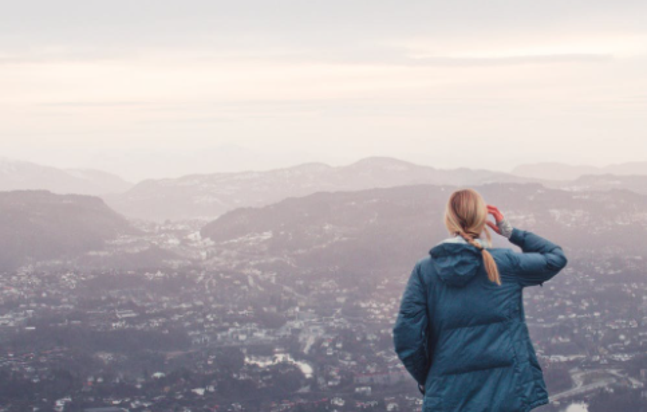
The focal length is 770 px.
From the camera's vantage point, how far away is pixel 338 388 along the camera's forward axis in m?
52.1

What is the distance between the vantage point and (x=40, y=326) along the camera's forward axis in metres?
70.3

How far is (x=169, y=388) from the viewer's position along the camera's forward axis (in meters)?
52.3

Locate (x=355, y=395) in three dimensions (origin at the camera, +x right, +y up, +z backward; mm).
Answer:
(2236, -12450, -50156)

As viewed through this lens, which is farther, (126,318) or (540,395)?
(126,318)

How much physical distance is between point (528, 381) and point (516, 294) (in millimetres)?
495

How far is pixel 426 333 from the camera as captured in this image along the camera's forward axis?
4.30m

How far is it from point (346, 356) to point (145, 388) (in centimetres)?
1603

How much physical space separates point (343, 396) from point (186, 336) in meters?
23.2

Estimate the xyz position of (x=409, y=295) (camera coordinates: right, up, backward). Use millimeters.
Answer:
(486, -508, -4243)

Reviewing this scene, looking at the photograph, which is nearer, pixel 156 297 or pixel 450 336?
pixel 450 336

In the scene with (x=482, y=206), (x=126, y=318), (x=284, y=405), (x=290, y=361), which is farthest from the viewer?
(x=126, y=318)

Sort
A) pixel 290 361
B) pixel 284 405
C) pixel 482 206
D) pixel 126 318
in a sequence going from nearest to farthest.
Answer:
pixel 482 206 < pixel 284 405 < pixel 290 361 < pixel 126 318

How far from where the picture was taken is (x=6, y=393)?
5074 centimetres

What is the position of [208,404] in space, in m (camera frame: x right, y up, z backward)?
(-6.73, -12.16, -48.15)

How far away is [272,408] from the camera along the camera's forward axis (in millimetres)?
47182

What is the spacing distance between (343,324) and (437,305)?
69.7 metres

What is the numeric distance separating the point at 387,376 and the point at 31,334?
98.8ft

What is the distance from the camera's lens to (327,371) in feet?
187

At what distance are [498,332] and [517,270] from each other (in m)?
0.37

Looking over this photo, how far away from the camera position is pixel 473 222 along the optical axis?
413 cm

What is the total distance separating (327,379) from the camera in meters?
54.7
